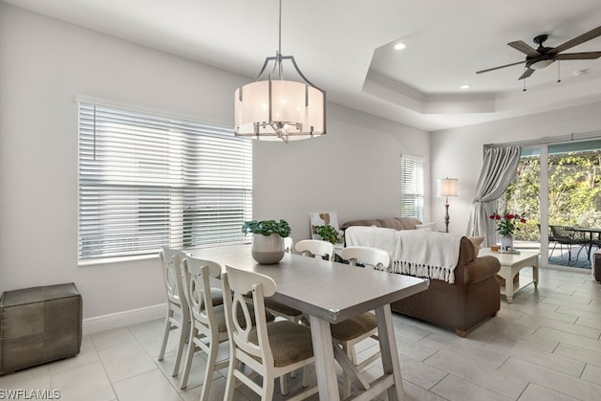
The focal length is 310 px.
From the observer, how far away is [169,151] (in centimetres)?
336

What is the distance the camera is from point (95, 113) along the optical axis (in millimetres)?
2909

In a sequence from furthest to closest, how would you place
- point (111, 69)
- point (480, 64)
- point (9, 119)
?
point (480, 64) > point (111, 69) > point (9, 119)

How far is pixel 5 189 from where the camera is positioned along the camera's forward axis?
248 cm

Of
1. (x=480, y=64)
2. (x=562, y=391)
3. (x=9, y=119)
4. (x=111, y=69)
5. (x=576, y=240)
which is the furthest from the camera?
(x=576, y=240)

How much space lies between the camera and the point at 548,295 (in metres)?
3.99

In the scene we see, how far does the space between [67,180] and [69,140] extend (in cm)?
36

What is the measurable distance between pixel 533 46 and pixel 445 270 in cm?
298

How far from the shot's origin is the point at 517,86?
5089 mm

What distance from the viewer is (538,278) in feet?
15.3

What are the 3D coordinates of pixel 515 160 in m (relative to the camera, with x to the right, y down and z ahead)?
(4.06, -0.76, 5.89)

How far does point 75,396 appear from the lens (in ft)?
6.32

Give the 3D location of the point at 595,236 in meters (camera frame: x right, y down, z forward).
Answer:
(4.85, 0.60, 5.13)

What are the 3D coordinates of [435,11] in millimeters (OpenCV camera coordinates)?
(1180, -1649, 2740)

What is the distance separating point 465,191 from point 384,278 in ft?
18.4

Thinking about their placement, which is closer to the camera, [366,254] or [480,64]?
[366,254]

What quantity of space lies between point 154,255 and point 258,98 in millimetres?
2133

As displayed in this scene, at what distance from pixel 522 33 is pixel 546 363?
326 centimetres

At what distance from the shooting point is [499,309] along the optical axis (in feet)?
10.9

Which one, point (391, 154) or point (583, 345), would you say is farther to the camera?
point (391, 154)

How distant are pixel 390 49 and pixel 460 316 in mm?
3016

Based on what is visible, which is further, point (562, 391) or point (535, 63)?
point (535, 63)

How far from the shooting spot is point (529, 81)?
4.84 metres
